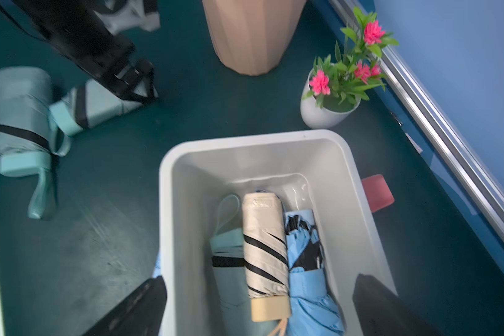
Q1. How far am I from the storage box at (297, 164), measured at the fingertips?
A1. About 223 millimeters.

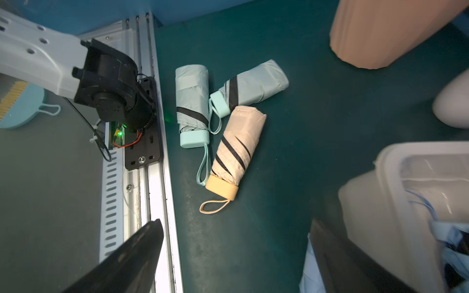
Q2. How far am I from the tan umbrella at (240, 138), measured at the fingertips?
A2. About 198 millimeters.

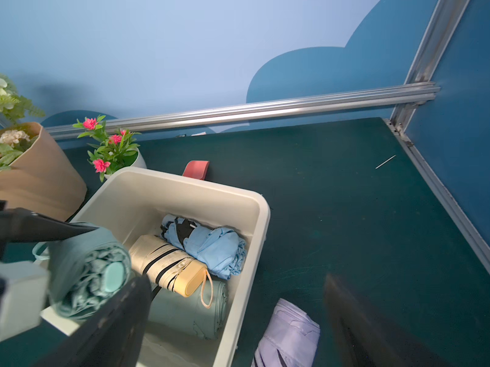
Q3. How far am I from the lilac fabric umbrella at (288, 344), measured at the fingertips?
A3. About 243 millimeters.

